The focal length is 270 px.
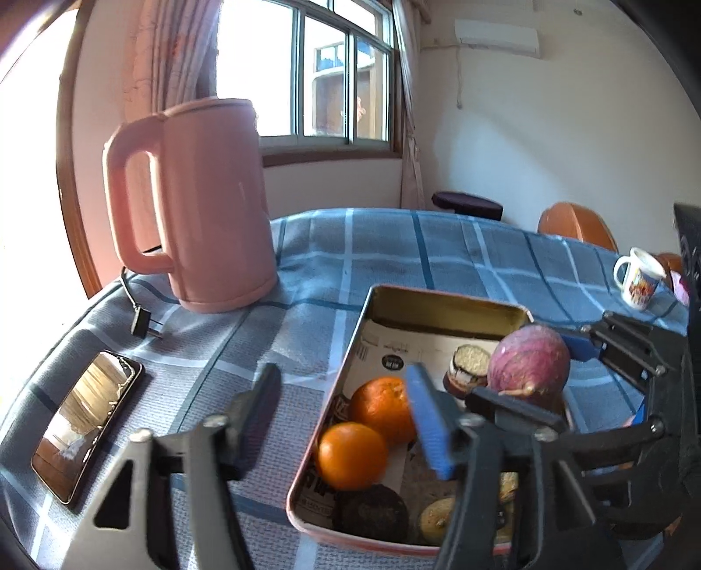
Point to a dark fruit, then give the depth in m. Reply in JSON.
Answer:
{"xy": [373, 509], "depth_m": 0.096}

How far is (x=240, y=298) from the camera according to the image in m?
0.280

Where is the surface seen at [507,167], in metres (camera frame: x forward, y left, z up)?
(1.853, -1.481, 1.187)

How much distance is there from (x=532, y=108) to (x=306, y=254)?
2.559 m

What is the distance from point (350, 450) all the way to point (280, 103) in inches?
58.77

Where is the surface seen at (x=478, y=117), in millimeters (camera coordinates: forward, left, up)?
(1770, -1223, 1643)

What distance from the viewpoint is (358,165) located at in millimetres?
1647

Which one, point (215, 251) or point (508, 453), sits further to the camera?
point (215, 251)

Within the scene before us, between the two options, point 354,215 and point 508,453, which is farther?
point 354,215

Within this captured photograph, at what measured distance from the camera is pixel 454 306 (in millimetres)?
226

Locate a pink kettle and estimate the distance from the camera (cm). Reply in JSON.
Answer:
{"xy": [197, 206], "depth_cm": 22.6}

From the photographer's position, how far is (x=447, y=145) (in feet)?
6.793

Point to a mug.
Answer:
(640, 279)

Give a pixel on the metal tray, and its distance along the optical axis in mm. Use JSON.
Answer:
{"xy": [438, 298], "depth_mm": 226}

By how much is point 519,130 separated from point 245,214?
8.361 ft

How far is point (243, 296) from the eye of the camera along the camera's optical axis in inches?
11.10

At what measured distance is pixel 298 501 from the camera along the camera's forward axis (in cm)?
10.7

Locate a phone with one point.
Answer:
(88, 425)

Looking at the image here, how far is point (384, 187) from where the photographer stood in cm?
202.3

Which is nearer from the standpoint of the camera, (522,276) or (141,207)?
(522,276)

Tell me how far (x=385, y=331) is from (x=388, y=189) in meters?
2.103

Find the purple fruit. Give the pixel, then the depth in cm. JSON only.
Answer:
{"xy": [528, 366], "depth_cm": 10.4}

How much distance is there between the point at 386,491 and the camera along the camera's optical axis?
0.357 feet
